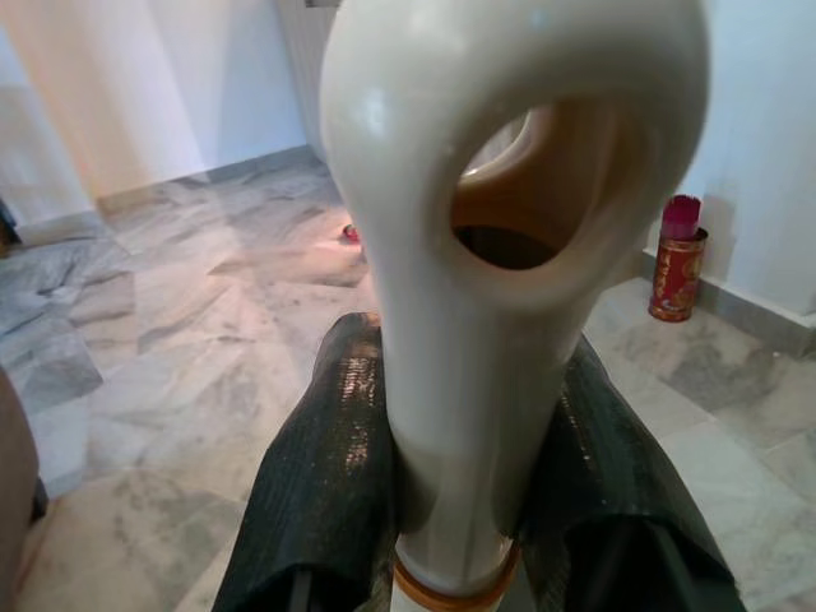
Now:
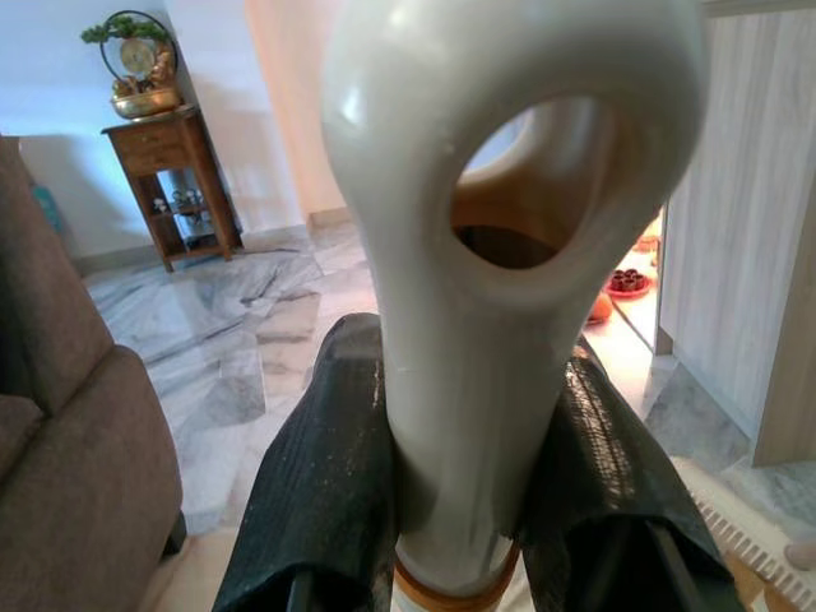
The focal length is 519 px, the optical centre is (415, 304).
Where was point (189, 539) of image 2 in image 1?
[52, 502]
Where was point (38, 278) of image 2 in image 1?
out of view
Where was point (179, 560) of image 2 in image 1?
[47, 520]
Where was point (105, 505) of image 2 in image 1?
out of view
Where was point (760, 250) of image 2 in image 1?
hidden
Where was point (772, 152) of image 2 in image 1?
hidden
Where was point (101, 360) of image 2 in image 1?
out of view
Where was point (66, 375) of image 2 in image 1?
out of view
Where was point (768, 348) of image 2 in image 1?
hidden
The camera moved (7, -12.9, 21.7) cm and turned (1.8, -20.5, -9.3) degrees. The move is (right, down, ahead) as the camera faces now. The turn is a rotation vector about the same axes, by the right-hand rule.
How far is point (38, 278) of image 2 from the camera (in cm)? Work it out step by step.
Match in image 1: out of view, so can't triangulate
Depth ~ 78.2 cm
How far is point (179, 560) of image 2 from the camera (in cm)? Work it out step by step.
Match in image 1: (47, 520)
Lens distortion: small
Without the rotation = (47, 520) rotated by (-1.8, 20.5, 9.3) degrees = (250, 462)
Shift in y = 462 - 560 = -98 px
Pixels from centre = 462 - 304 = 158 px
Depth = (focal length * move down - pixels from centre * move ahead) / shift = (519 * (-12.9) - 158 * 21.7) / (-98) = (-6695.1 - 3428.6) / (-98) = -10123.7 / (-98) = 103.3 cm
